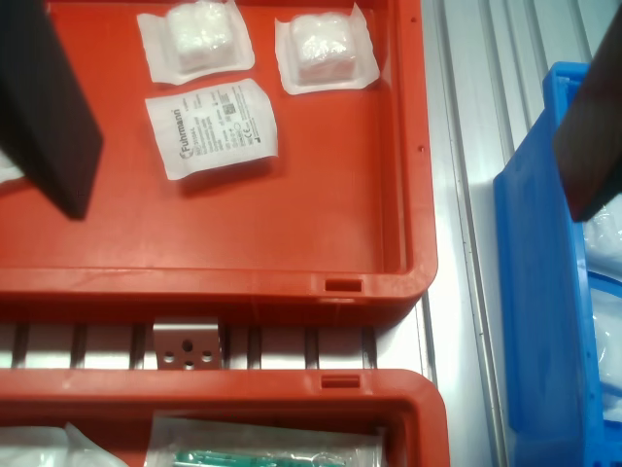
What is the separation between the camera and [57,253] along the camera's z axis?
0.43 metres

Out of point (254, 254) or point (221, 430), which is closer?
point (221, 430)

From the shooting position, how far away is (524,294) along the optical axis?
0.39 metres

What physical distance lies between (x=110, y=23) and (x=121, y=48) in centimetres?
2.7

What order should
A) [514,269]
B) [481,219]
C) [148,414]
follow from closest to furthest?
[148,414], [514,269], [481,219]

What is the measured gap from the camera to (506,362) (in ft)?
1.35

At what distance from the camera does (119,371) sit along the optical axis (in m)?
0.33

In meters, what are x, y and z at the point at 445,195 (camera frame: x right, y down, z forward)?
(0.103, -0.025, 0.457)

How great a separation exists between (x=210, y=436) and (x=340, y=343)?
10.5 cm

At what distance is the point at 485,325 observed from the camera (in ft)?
1.38

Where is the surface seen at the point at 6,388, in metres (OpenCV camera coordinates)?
(-0.163, 0.086, 0.319)

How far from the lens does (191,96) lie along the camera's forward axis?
44.4 centimetres

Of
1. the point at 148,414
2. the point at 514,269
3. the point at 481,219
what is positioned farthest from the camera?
the point at 481,219

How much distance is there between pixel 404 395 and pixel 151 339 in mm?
183

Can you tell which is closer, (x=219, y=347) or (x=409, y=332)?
(x=219, y=347)

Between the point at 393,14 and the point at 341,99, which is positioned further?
the point at 341,99

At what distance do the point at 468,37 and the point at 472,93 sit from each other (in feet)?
0.19

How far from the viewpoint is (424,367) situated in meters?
0.41

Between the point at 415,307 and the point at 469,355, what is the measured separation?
0.05 metres

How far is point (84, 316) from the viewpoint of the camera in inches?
15.46

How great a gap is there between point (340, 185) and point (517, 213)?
130 millimetres

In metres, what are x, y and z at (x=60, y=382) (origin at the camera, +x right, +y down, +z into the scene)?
(-0.136, 0.084, 0.324)

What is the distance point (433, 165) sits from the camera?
466mm
